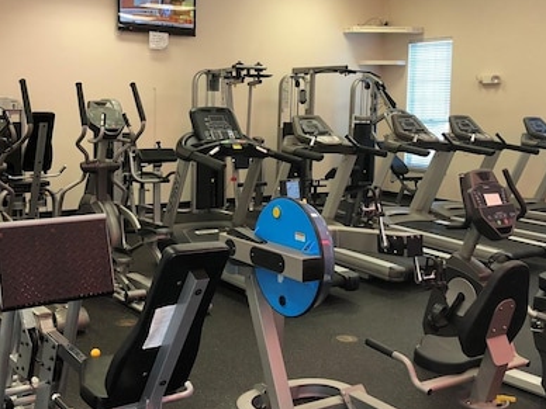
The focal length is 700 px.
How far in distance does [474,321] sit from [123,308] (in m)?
2.70

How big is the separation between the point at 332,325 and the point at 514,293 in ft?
6.25

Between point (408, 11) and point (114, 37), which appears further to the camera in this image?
point (408, 11)

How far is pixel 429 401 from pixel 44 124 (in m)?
3.84

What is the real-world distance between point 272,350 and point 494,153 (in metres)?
5.00

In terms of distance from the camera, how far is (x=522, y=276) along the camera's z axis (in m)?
2.59

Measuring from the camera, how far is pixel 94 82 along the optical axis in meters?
7.44

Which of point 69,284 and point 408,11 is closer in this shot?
point 69,284

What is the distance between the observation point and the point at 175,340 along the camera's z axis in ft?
7.36

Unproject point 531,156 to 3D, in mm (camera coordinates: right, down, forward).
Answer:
(3028, -565, 8202)

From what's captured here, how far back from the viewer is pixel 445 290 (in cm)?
341

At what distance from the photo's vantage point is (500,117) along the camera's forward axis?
8547mm

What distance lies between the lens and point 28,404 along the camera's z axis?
3046 millimetres

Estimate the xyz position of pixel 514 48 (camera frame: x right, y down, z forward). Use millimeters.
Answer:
(2874, -1863, 8259)

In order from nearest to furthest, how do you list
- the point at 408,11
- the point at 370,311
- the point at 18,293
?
the point at 18,293 < the point at 370,311 < the point at 408,11

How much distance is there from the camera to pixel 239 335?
13.6 ft

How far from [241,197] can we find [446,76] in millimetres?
4679

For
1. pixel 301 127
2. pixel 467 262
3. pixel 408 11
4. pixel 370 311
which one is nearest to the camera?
pixel 467 262

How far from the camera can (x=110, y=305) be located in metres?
4.67

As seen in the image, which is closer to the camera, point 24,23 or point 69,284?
point 69,284

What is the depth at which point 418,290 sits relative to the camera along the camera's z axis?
5269 mm

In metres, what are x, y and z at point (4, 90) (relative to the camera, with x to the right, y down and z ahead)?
(-2.68, -1.14, 6.84)

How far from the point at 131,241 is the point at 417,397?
3407 millimetres
